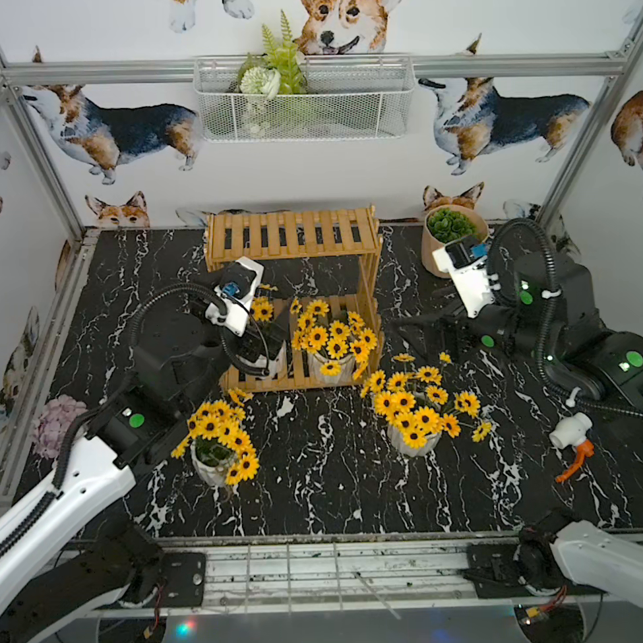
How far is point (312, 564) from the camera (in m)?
0.78
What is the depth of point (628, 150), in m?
0.98
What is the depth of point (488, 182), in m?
1.20
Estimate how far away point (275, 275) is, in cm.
115.1
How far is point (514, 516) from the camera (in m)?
0.81
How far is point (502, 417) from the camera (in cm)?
92.3
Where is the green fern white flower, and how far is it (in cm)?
(279, 70), 83.5 cm
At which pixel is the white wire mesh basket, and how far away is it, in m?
(362, 96), 0.860 m
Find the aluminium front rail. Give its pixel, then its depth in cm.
(421, 574), 76.7 cm
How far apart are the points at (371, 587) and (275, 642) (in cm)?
16.3
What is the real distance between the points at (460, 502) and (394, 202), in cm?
70.3
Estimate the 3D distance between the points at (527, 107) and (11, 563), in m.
1.13
